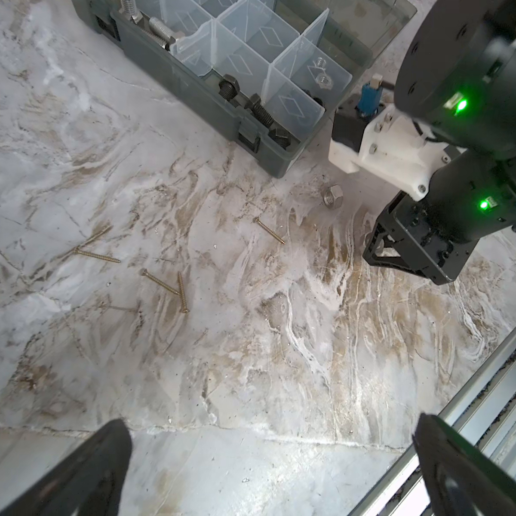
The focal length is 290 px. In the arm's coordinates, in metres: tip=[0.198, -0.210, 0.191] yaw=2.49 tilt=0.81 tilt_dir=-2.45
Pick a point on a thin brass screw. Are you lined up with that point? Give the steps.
Thin brass screw: at (144, 273)
Where the gripper would land if it went straight down: (225, 397)
Gap right in the picture ≈ -0.080 m
Gap up in the picture ≈ 0.104 m
Picture right, in the arm's axes = (cos(yaw), sin(yaw)) = (cos(2.49), sin(2.49)) = (-0.795, 0.606)
Picture up, in the arm's axes = (-sin(yaw), cos(yaw)) = (-0.606, -0.795)
Move = gap right × picture right + gap up × picture up = -0.080 × (-0.795, 0.606) + 0.104 × (-0.606, -0.795) = (0.001, -0.131) m
Goal = tip + move = (0.198, -0.210) + (0.001, -0.131) = (0.199, -0.341) m
Distance to move = √(0.001² + (-0.131)²) = 0.131 m
Lined up (within 0.02 m)? 0.131 ≥ 0.02, so no
